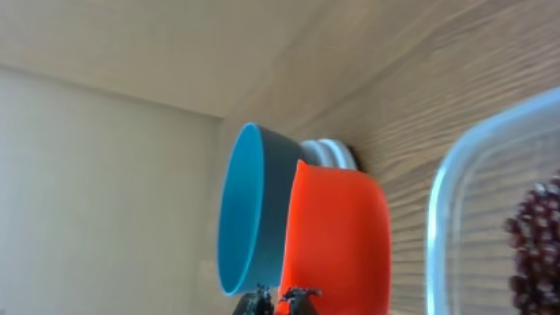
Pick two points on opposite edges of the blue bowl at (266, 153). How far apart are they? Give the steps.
True span ≈ 14.2 cm
Edges: (241, 292), (269, 131)
Span in the image = √((269 − 241)² + (292 − 131)²) = 163 px
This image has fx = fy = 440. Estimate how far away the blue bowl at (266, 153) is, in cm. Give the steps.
Distance = focal length × true span / span in the image = 440 × 14.2 / 163 = 38.3 cm
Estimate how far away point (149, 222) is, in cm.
116.4
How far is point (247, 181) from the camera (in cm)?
50.2
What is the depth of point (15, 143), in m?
1.079
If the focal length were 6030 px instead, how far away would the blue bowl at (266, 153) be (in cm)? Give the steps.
Distance = focal length × true span / span in the image = 6030 × 14.2 / 163 = 525.3 cm
